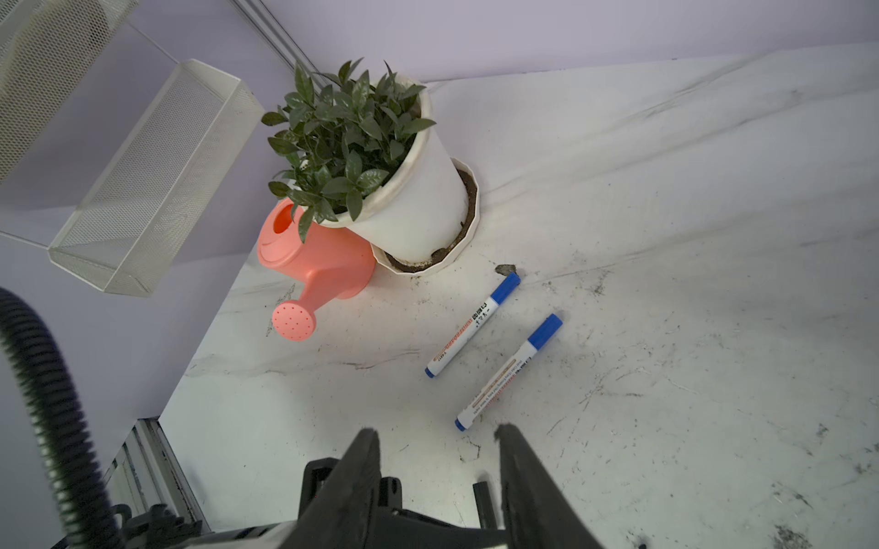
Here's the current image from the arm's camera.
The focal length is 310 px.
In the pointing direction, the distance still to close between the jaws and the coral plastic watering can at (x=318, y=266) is 26 centimeters.
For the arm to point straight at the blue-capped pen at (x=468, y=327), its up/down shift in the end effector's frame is 11 centimeters down.
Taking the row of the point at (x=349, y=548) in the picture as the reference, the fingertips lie above it.
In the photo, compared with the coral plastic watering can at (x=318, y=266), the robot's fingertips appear lower.
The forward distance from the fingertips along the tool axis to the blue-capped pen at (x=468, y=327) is 20 centimeters.
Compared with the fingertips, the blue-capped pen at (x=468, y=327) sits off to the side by 3 centimeters to the right.
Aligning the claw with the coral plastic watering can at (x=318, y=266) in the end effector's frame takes 14 centimeters to the left and 7 centimeters down.
